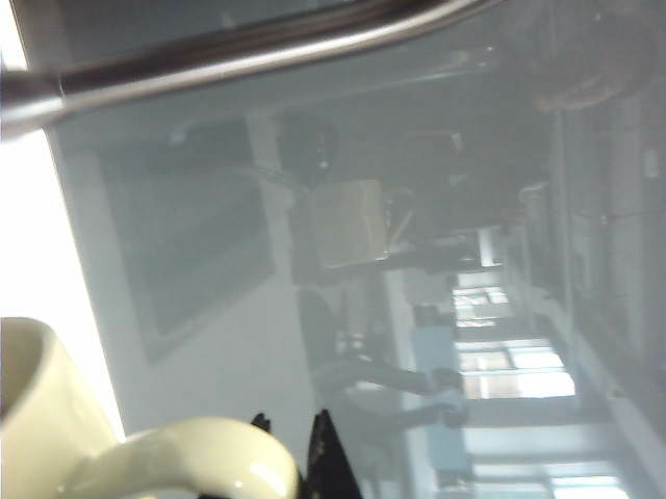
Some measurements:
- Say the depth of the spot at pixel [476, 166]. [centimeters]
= 29.5
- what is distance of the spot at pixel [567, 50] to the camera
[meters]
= 0.271
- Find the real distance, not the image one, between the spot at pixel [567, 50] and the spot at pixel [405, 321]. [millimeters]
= 194
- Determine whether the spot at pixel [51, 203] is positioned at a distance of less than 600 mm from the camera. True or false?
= true
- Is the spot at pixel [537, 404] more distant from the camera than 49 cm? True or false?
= false
